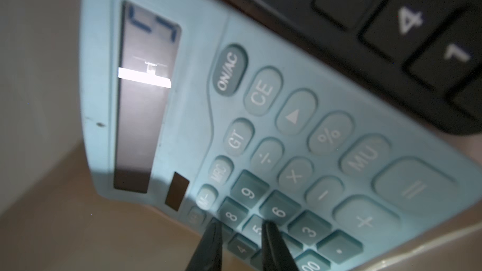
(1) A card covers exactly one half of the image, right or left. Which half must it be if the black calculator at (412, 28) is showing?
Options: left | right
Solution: left
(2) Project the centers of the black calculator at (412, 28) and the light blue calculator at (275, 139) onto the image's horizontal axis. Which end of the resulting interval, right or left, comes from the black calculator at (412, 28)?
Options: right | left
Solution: right
